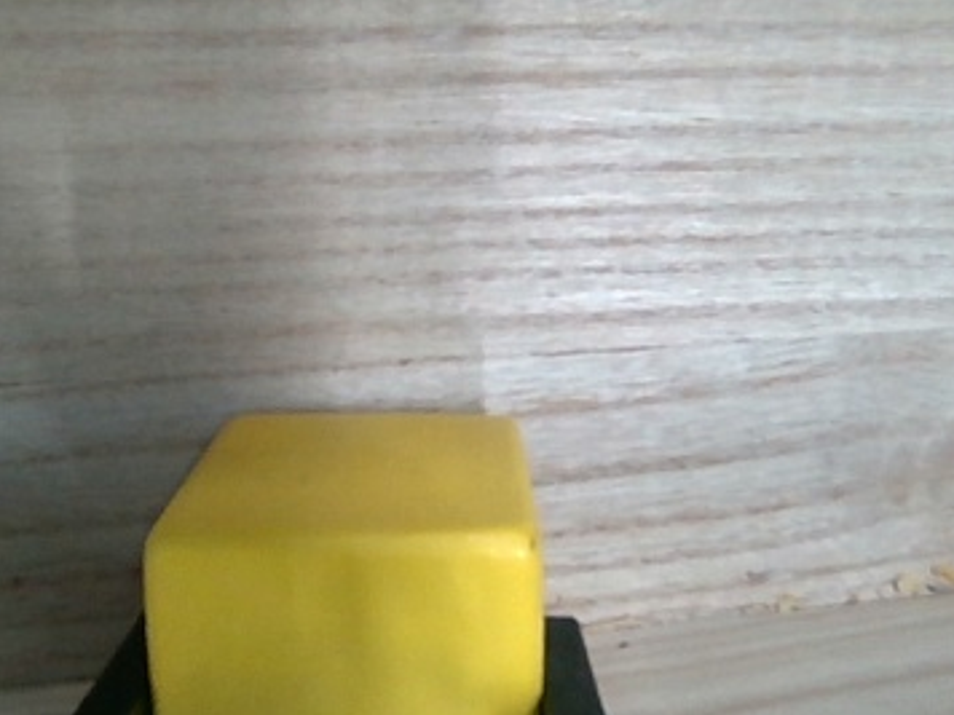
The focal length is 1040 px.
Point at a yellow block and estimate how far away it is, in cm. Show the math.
Location: (347, 574)
Endpoints: (151, 648), (542, 648)
Span in pixels = 542 - 151 = 391 px
True span ≈ 4.8 cm
Distance from the camera = focal length · true span / span in pixels = 1040 · 4.8 / 391 = 12.8 cm
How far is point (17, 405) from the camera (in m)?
0.17
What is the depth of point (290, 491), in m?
0.14
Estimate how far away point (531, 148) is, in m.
0.17
